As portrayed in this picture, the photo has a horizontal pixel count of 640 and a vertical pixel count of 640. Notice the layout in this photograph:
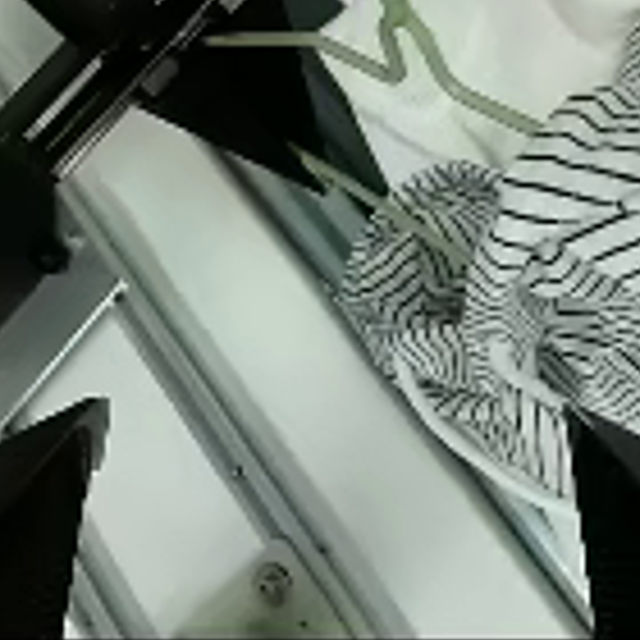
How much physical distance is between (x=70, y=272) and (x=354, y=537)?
0.23 m

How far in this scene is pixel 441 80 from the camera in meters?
0.48

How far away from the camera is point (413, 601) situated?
499mm

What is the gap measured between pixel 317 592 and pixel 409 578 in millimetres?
46

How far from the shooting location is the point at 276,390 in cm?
54.5

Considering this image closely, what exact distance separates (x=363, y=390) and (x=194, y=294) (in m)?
0.12

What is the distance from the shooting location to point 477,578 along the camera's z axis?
482mm

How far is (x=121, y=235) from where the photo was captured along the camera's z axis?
601 millimetres

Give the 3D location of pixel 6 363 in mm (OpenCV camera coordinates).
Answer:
(-187, 26, 627)

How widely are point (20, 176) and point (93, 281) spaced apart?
74 millimetres

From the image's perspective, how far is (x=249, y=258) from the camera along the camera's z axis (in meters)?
0.56

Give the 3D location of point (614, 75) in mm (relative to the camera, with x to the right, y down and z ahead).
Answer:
(126, -104, 445)

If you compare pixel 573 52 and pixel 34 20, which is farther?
pixel 34 20

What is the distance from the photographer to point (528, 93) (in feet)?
1.53

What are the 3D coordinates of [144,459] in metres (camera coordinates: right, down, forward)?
(-0.099, 0.079, 0.591)

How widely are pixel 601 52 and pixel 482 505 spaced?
0.21 m

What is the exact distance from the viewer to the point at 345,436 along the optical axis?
0.52 m

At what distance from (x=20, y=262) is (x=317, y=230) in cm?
18.0

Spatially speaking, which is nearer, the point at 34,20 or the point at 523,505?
the point at 523,505

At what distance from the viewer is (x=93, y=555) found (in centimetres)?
18.2
